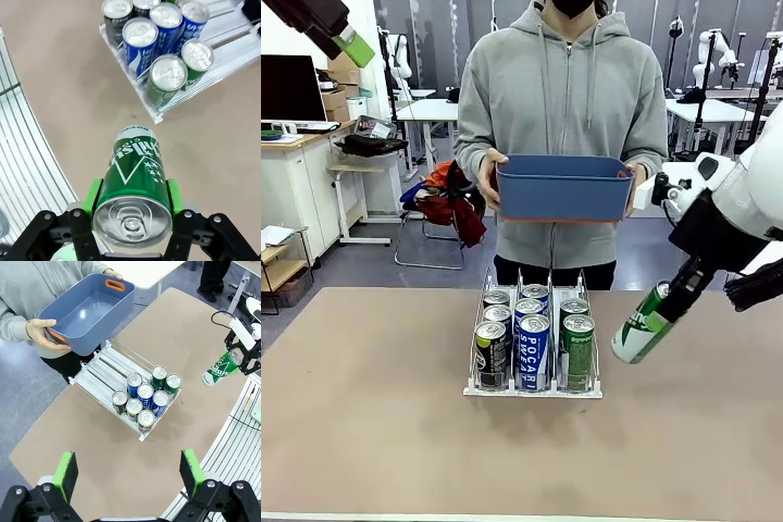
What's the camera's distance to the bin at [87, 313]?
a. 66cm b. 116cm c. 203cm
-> a
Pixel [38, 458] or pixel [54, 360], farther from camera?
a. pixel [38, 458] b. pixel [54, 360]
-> b
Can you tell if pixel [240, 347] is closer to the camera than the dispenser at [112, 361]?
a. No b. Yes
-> b
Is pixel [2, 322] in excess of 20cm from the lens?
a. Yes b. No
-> a
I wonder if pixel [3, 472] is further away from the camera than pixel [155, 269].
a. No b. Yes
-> b
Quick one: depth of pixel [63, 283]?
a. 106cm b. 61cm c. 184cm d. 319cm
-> b
